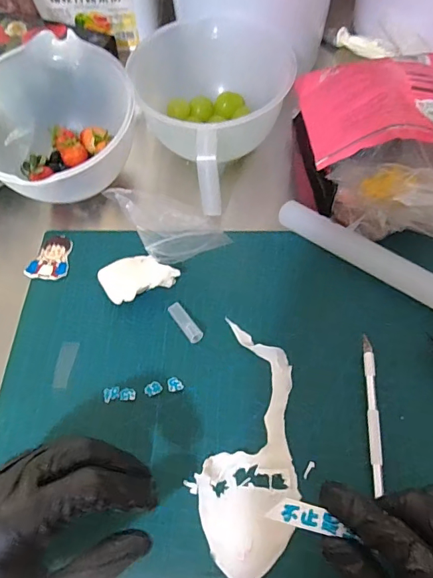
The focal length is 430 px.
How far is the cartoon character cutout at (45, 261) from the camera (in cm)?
42.5
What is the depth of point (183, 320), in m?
0.38
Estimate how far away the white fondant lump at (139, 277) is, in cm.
40.0
